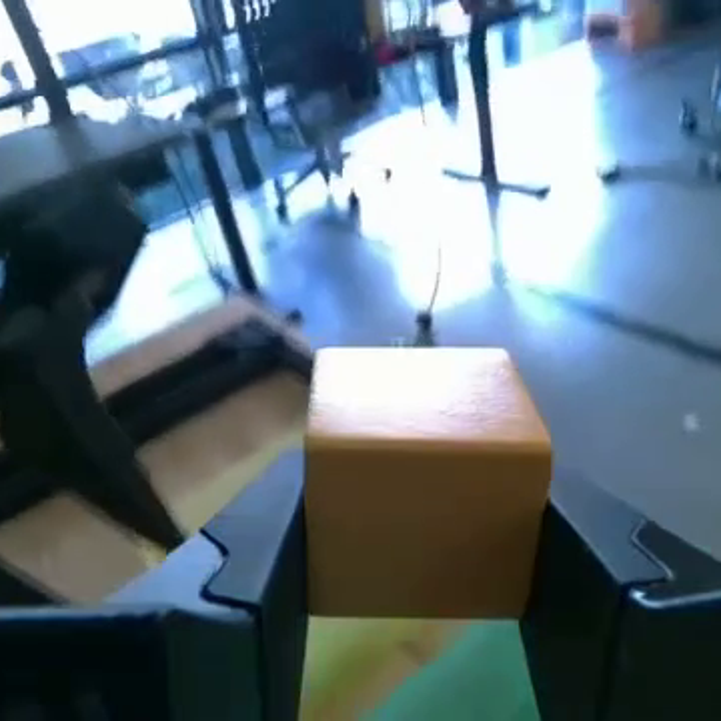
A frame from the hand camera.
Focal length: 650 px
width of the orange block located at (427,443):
0.030 m.
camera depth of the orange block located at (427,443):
0.079 m.
